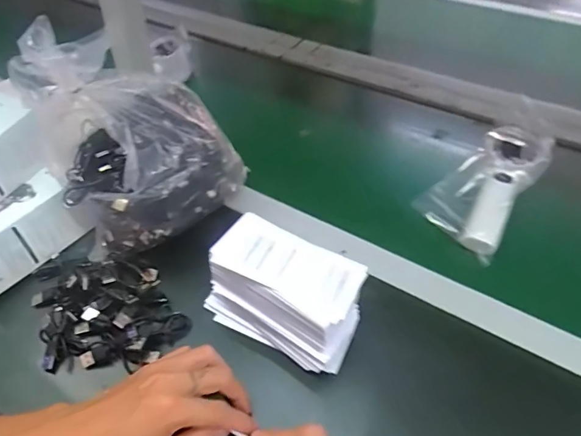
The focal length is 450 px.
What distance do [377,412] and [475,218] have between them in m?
0.231

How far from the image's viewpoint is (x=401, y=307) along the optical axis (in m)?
0.436

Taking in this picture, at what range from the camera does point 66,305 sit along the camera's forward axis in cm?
41.8

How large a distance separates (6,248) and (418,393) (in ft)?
1.404

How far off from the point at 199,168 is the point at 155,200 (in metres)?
0.052

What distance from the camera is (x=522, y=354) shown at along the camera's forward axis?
0.416 metres

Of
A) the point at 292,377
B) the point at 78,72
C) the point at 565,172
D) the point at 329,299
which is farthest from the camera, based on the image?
the point at 565,172

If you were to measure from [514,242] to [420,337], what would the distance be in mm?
409

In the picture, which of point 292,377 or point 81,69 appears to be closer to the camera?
point 81,69

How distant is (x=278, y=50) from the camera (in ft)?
2.756

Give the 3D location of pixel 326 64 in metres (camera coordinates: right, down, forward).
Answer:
(0.063, -0.276, 0.814)

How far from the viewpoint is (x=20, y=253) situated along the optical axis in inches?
17.63

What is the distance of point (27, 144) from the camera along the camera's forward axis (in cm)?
45.4

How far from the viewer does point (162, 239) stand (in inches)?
18.78

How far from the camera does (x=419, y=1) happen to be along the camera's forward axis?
1.056m

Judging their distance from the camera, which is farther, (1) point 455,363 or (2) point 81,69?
(1) point 455,363

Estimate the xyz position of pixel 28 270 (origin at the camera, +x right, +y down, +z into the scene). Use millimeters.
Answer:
(-280, 56, 455)

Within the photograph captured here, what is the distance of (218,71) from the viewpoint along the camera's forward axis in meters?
0.761

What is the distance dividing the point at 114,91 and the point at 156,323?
222 mm

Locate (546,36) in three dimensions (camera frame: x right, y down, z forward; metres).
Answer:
(0.563, -0.401, 1.043)

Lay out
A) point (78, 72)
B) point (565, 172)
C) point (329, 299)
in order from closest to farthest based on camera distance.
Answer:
1. point (329, 299)
2. point (78, 72)
3. point (565, 172)

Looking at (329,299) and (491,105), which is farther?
(491,105)

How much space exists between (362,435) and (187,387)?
18.3 cm
